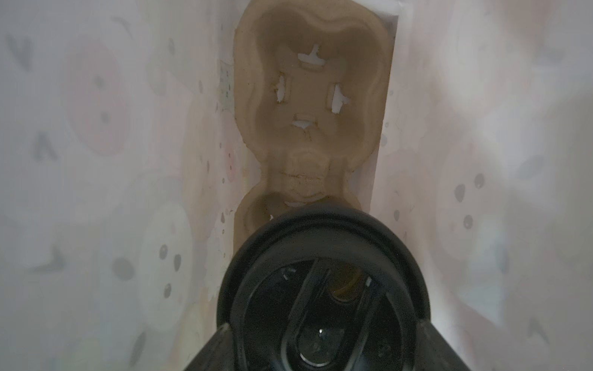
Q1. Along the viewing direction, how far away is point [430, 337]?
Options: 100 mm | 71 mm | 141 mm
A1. 71 mm

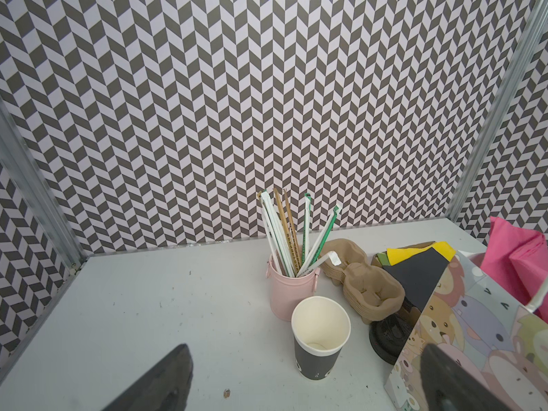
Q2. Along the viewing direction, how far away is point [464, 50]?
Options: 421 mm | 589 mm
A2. 589 mm

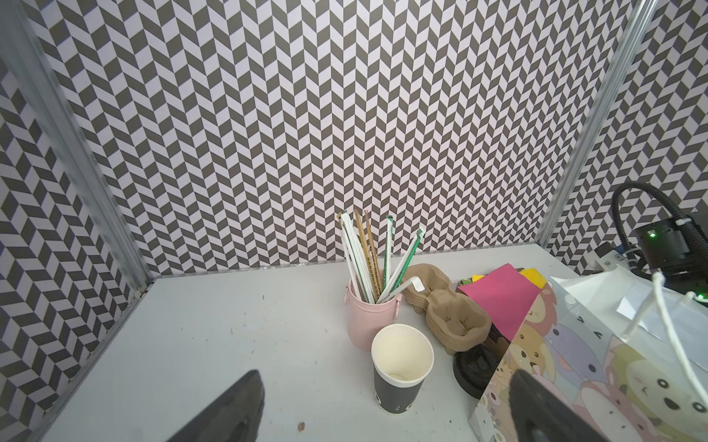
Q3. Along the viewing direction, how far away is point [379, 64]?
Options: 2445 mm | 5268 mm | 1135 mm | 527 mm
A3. 527 mm

